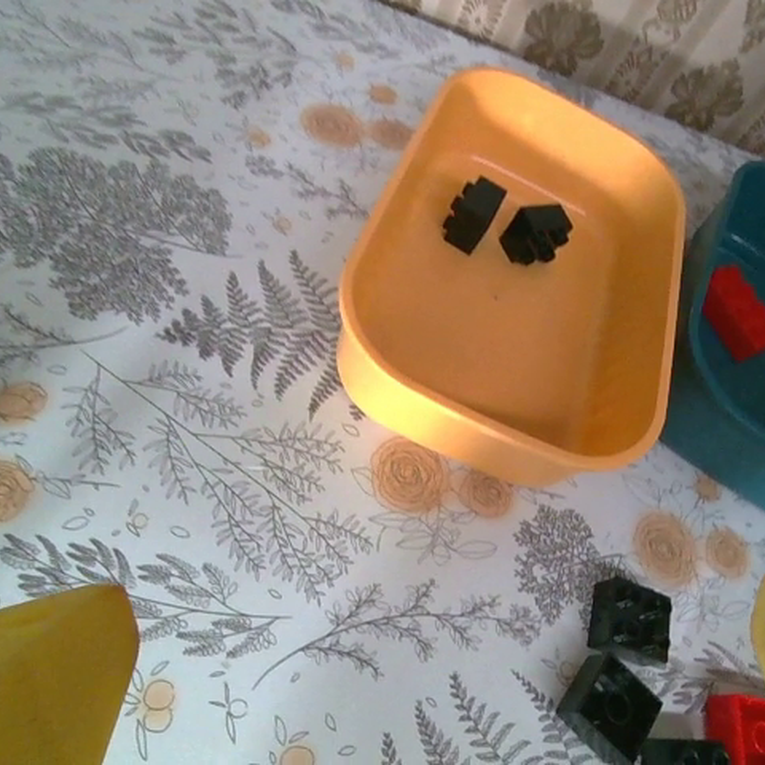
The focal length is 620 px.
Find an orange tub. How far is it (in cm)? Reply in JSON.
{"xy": [526, 373], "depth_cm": 35.3}
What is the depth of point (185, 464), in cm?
27.2
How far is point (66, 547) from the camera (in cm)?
24.2
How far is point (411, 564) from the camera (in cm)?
28.5
